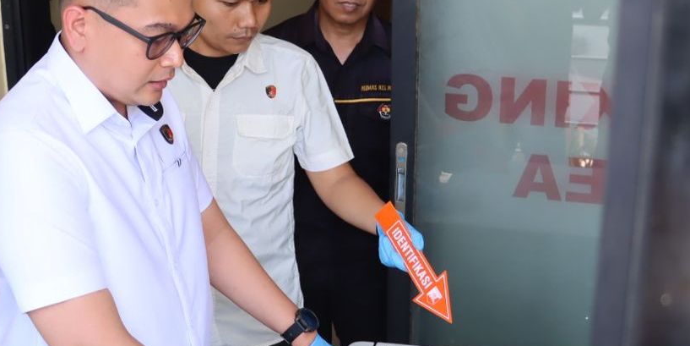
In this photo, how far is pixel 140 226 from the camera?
134 cm

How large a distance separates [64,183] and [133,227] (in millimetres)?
140

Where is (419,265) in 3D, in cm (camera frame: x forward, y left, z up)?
(158, -12, -15)

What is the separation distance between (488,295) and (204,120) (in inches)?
31.5

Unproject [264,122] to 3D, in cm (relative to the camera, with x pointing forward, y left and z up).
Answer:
(204, 17, 11)

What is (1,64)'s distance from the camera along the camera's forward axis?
2.35 m

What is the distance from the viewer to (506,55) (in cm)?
214

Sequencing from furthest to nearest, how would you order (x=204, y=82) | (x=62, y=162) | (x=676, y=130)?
(x=204, y=82) > (x=62, y=162) > (x=676, y=130)

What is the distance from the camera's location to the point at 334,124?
209 centimetres

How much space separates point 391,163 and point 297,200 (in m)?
0.26

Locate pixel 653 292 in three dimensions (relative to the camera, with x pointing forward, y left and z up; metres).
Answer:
(0.45, -0.14, -0.05)

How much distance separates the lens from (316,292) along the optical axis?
2.34 m

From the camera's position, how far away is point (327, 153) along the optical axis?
6.74 feet

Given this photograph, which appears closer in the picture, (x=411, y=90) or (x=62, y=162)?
(x=62, y=162)

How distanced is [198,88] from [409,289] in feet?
2.24

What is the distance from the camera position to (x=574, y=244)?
2220 mm

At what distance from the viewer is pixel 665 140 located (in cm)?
43

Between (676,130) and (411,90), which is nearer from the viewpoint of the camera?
(676,130)

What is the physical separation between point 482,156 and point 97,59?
44.0 inches

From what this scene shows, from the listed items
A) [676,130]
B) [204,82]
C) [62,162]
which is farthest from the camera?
[204,82]

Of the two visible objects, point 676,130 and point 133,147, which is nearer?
point 676,130

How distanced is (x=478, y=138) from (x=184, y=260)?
0.97 m

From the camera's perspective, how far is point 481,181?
88.3 inches
